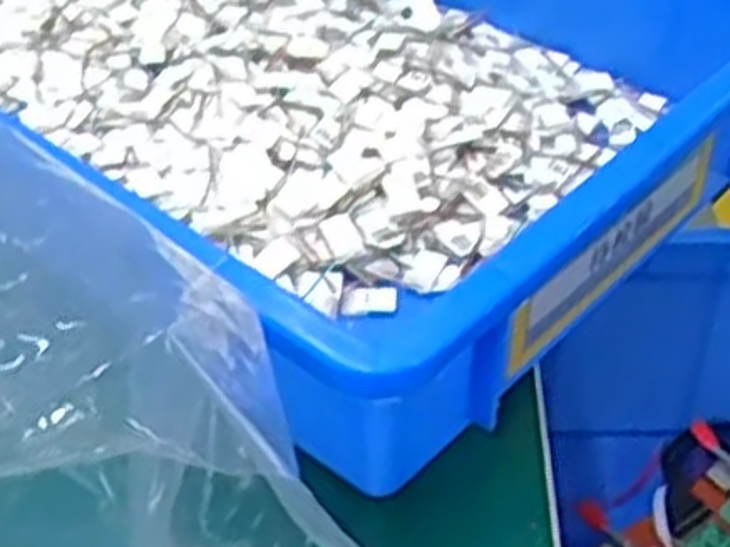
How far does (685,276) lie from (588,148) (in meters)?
0.494

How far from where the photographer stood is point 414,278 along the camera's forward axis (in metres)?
0.441

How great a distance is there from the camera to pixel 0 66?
1.811 ft

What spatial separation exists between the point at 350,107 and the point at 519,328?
0.144m

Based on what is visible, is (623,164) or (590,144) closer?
(623,164)

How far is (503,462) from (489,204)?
0.120 metres

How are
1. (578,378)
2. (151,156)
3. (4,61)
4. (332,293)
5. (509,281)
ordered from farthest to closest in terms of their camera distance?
(578,378) → (4,61) → (151,156) → (332,293) → (509,281)

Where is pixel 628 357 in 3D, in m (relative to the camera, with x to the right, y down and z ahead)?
(0.231, 0.073, 1.020)

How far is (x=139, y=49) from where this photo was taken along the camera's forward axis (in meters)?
0.567

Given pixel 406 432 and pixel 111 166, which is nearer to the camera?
pixel 406 432

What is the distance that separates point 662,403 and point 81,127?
0.688 meters

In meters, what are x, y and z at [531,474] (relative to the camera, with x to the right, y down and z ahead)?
(0.055, 0.067, 0.389)

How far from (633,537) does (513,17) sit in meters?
0.521

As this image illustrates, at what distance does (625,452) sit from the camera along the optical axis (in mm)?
1073

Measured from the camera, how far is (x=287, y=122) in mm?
486

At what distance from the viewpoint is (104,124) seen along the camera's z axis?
0.512m

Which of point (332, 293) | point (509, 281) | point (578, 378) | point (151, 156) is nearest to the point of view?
point (509, 281)

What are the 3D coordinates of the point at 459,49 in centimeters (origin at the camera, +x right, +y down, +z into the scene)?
(4.5, -10.6, 54.7)

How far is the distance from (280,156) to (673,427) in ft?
2.264

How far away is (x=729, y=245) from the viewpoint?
936 mm

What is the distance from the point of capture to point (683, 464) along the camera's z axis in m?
1.052

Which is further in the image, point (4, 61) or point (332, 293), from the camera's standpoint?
point (4, 61)

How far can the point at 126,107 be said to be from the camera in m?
0.516
